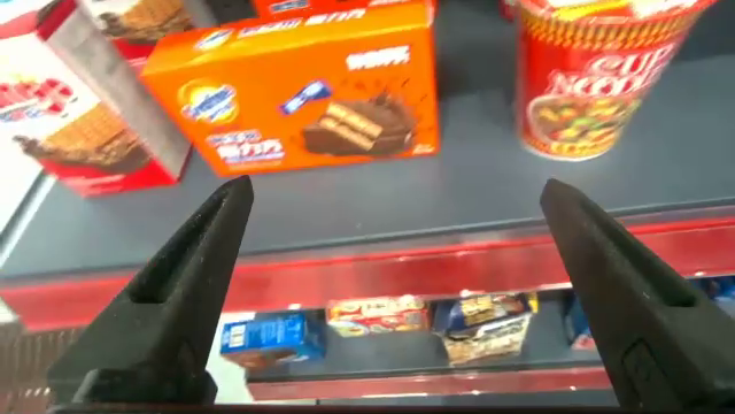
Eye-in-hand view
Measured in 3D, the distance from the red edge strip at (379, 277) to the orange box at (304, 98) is 11.8 centimeters.
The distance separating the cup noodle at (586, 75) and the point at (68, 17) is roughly 27.7 centimeters.
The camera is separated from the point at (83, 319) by 28.1 centimeters.
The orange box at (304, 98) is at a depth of 22.1 centimeters.
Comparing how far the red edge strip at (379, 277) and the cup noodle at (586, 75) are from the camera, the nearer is the cup noodle.
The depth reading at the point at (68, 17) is 20.7 centimeters.
